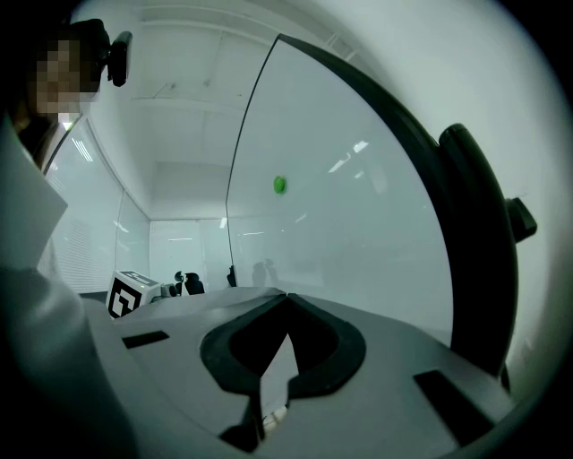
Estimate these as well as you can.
- the camera and point (303, 128) less than 10 cm apart? (yes/no)
- no
- What's the z-distance of point (256, 268) from the camera? Roughly is fine.
- 39 cm.
- Is point (387, 195) nearer the camera than point (248, 146) is? (yes/no)
- yes
- Along the viewing direction, how far away is point (324, 245)? Roughly is fine.
- It's 14 cm away.
- Would you say point (285, 285) or point (348, 206) is farther from the camera?
- I think point (285, 285).
- how far apart point (285, 285) and point (348, 206)
Roughly is fine.
- I get 18 cm.
- Could you tell me how far apart point (256, 268) and point (303, 128) really are? Roughly is fine.
- About 36 cm apart.
